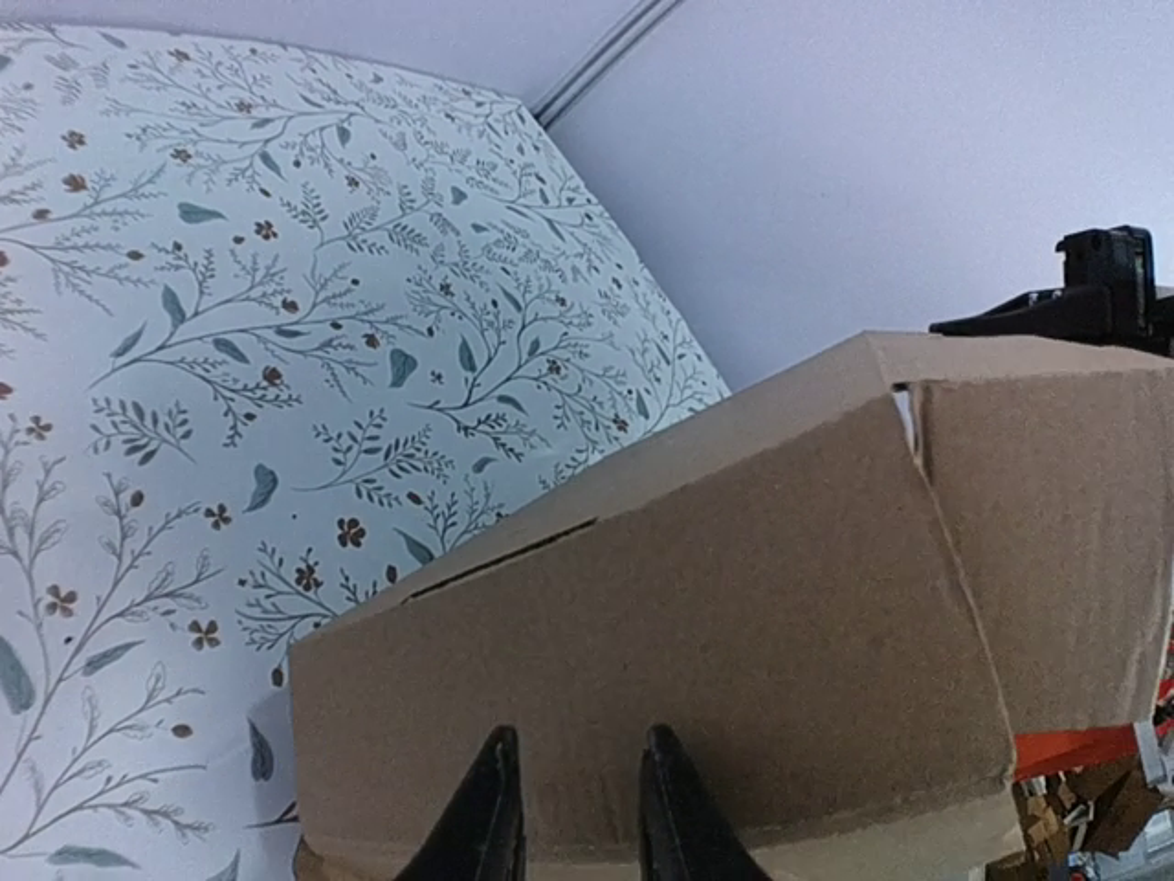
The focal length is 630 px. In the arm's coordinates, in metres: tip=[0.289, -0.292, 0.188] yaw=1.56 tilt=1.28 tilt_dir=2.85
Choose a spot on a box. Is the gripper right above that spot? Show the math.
Box: at (837, 577)
Going straight down, the gripper lands at: (253, 798)
Gap right in the picture ≈ 0.009 m
Gap up in the picture ≈ 0.018 m
Picture right, in the arm's axes = (cos(yaw), sin(yaw)) = (cos(1.56), sin(1.56)) = (0.011, 1.000)
Picture up, in the arm's axes = (-sin(yaw), cos(yaw)) = (-1.000, 0.011)
Move = gap right * picture right + gap up * picture up = 0.009 * (0.011, 1.000) + 0.018 * (-1.000, 0.011) = (-0.018, 0.009) m
Target = tip + move = (0.289, -0.292) + (-0.018, 0.009) = (0.271, -0.283) m
Length of the move = sqrt((-0.018)^2 + 0.009^2) = 0.02012 m
Lined up (within 0.02 m)? 0.02012 >= 0.02, so no
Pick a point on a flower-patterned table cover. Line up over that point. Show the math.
Flower-patterned table cover: at (323, 312)
Going straight down, the gripper lands at: (253, 798)
Gap right in the picture ≈ -0.040 m, after correcting for the viewing angle (in raw pixels, the point is right of the landing spot)
Gap up in the picture ≈ 0.266 m
Picture right, in the arm's axes = (cos(yaw), sin(yaw)) = (cos(1.56), sin(1.56)) = (0.011, 1.000)
Picture up, in the arm's axes = (-sin(yaw), cos(yaw)) = (-1.000, 0.011)
Move = gap right * picture right + gap up * picture up = -0.040 * (0.011, 1.000) + 0.266 * (-1.000, 0.011) = (-0.266, -0.037) m
Target = tip + move = (0.289, -0.292) + (-0.266, -0.037) = (0.023, -0.329) m
Length of the move = sqrt((-0.266)^2 + (-0.037)^2) = 0.269 m
Lined up to begin with (within 0.02 m)? 0.269 >= 0.02, so no
